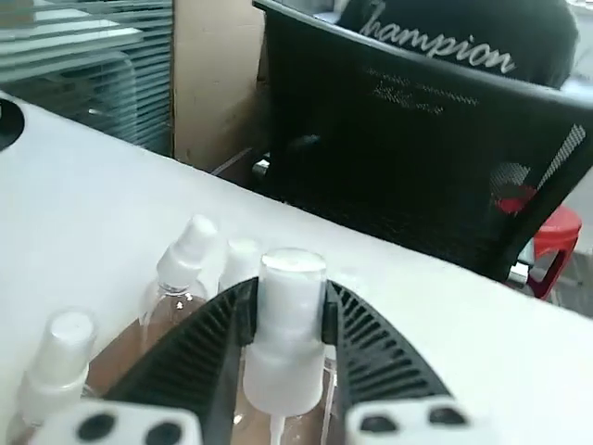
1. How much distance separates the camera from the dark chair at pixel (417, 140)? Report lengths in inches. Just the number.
22.9
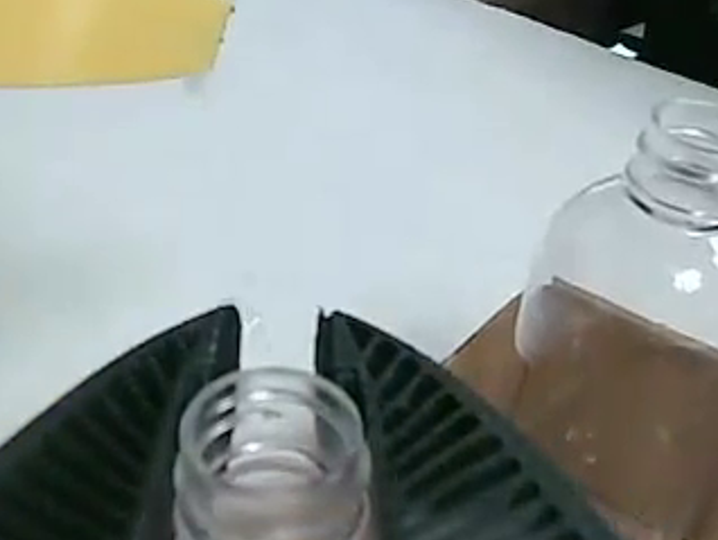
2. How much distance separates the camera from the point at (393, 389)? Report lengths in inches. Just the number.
4.6
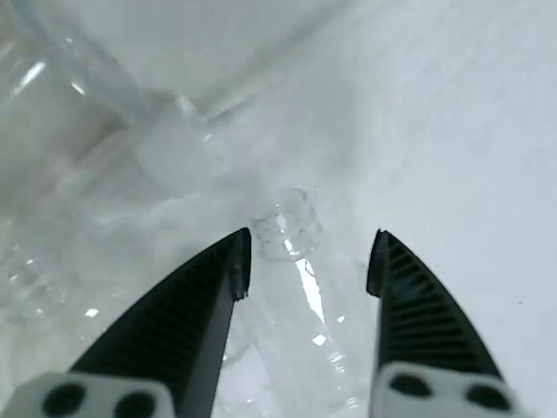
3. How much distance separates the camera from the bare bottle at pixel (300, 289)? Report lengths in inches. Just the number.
6.4
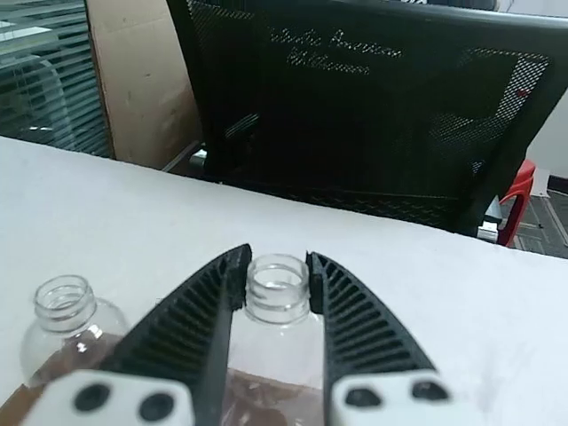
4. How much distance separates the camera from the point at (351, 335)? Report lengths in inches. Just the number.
3.8
